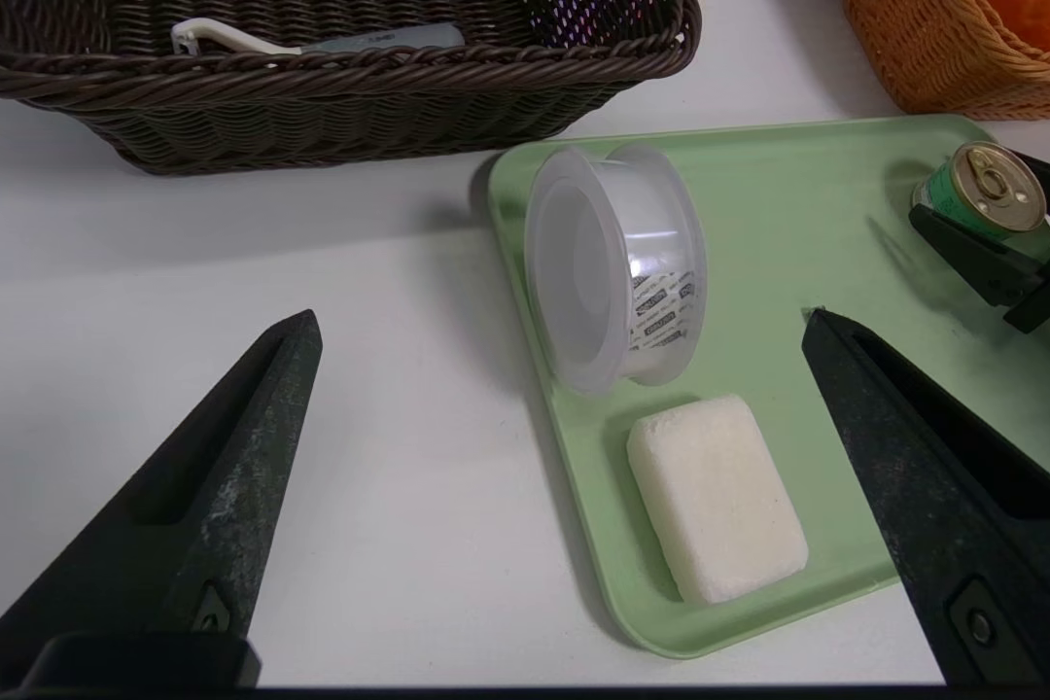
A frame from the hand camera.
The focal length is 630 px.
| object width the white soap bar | 6.3 centimeters |
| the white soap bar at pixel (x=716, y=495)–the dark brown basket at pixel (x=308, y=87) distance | 23.5 centimeters |
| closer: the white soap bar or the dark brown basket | the dark brown basket |
